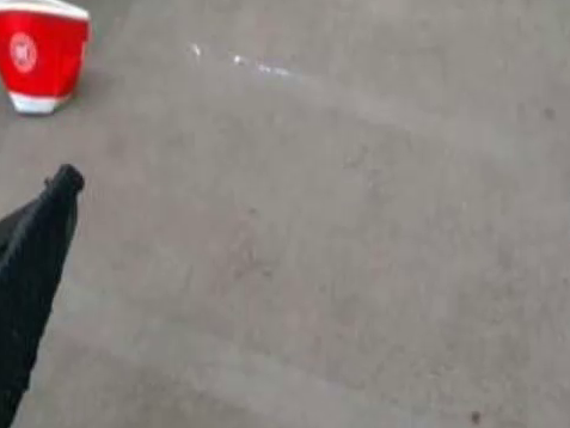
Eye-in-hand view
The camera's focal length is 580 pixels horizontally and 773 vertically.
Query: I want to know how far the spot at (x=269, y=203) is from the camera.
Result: 68.8 cm
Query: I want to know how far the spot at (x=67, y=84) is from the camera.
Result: 79.4 cm
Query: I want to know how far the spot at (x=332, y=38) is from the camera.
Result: 94.4 cm
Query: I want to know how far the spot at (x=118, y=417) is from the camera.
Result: 50.6 cm
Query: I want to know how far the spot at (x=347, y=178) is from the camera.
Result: 72.0 cm
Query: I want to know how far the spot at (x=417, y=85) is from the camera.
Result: 86.0 cm
